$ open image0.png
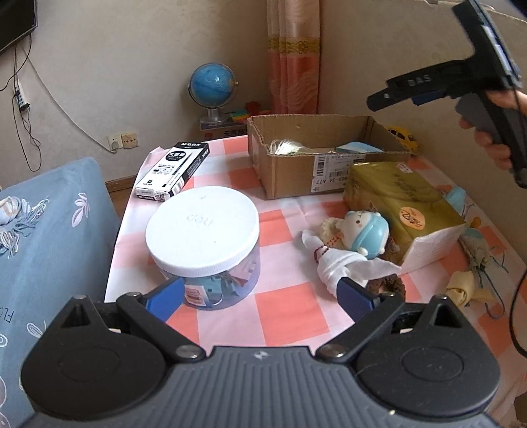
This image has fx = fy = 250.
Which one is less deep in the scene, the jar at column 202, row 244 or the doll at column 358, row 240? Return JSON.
{"value": "jar"}

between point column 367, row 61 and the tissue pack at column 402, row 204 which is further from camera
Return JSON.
{"value": "point column 367, row 61"}

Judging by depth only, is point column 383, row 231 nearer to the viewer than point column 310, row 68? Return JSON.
{"value": true}

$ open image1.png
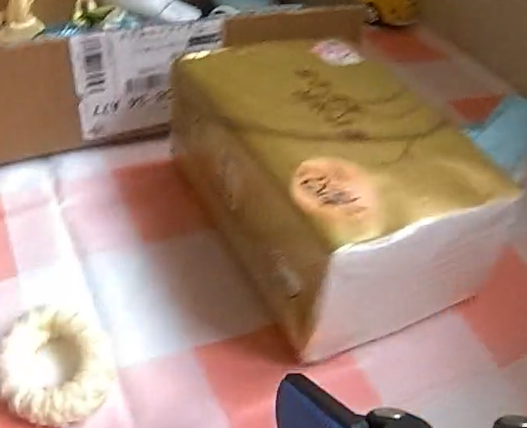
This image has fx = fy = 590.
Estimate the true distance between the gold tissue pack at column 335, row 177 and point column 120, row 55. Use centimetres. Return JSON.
{"value_cm": 12.5}

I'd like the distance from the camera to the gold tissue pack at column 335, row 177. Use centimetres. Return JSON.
{"value_cm": 19.8}

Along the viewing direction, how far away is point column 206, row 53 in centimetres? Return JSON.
{"value_cm": 25.6}

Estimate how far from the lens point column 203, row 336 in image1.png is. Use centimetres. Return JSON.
{"value_cm": 21.6}

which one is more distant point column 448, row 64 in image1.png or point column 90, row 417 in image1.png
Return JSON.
{"value": "point column 448, row 64 in image1.png"}

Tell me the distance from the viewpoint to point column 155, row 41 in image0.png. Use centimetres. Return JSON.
{"value_cm": 84.9}

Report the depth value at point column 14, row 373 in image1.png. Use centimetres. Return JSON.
{"value_cm": 18.0}

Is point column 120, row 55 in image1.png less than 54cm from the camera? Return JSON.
{"value": true}

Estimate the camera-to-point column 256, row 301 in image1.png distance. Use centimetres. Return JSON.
{"value_cm": 23.1}

